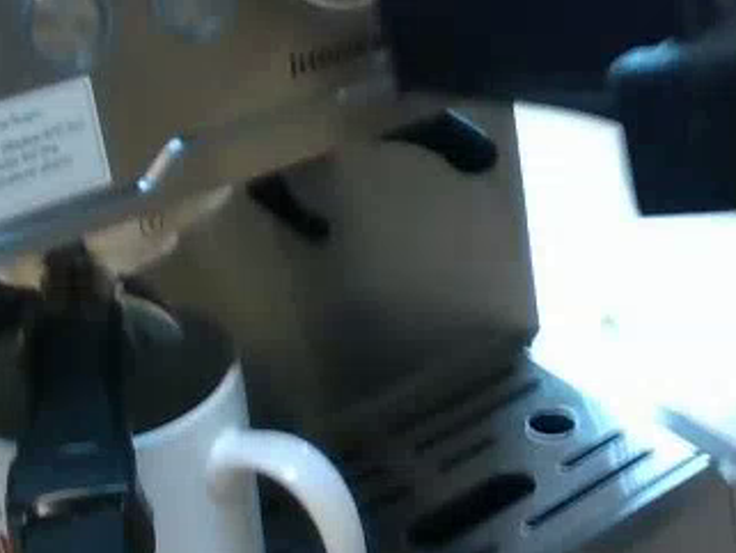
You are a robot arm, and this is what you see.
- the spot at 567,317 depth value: 70.3 cm.
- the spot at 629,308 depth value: 70.9 cm.
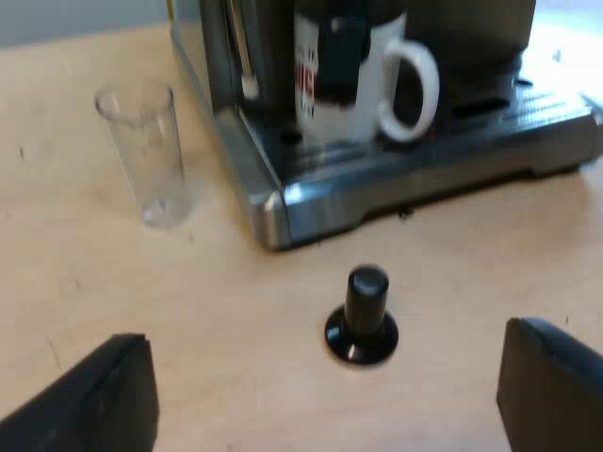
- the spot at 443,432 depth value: 34.6 cm.
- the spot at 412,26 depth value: 49.2 cm.
